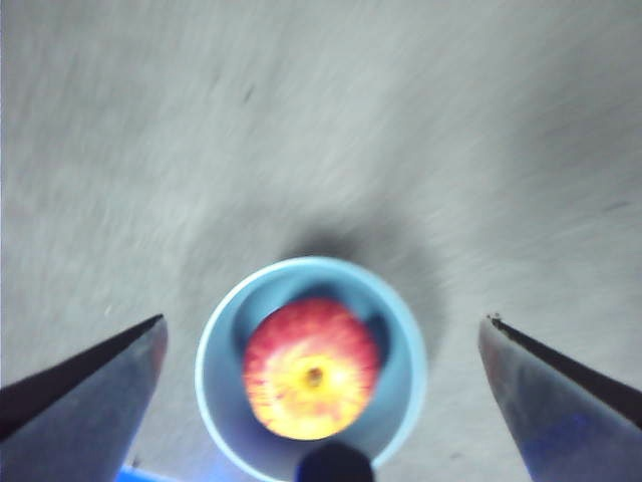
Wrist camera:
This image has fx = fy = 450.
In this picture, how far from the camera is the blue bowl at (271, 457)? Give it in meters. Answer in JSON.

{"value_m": 0.247}

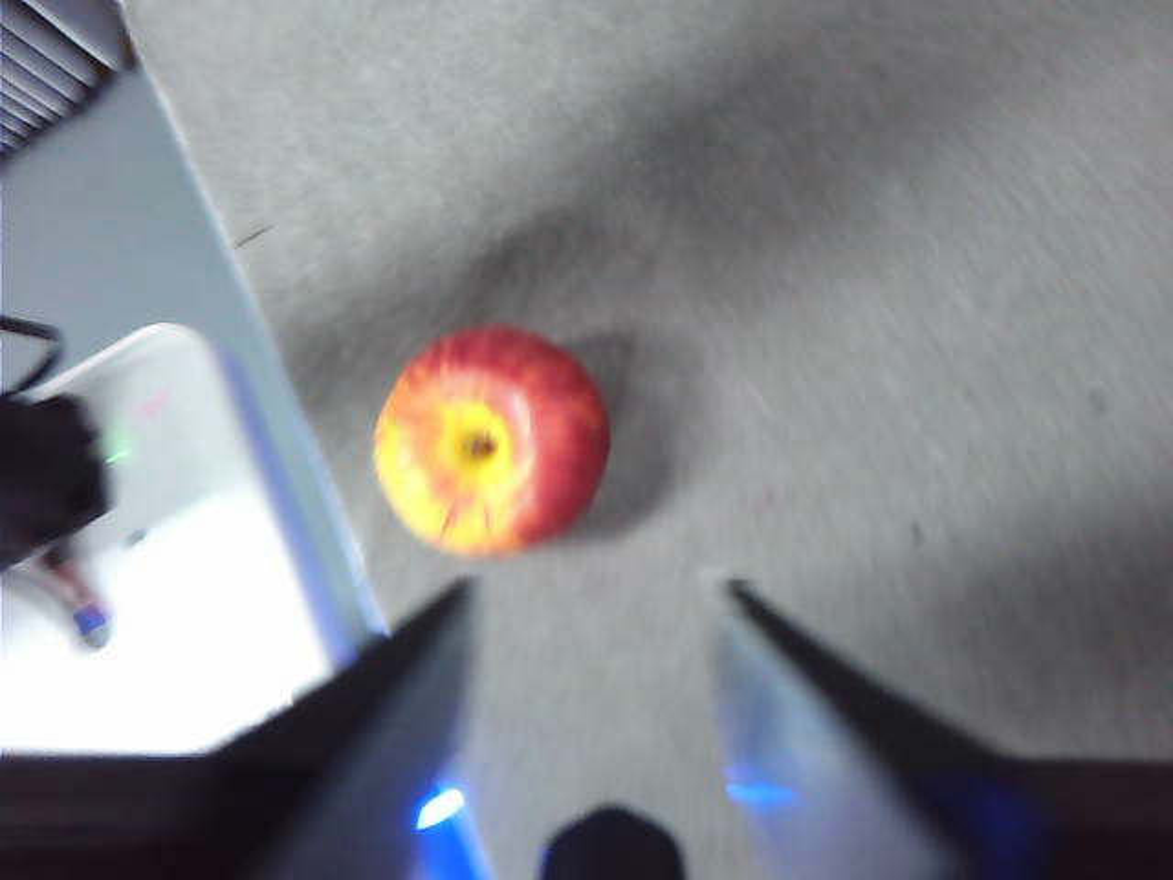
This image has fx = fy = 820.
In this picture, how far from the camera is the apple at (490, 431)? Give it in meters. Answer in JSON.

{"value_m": 0.255}

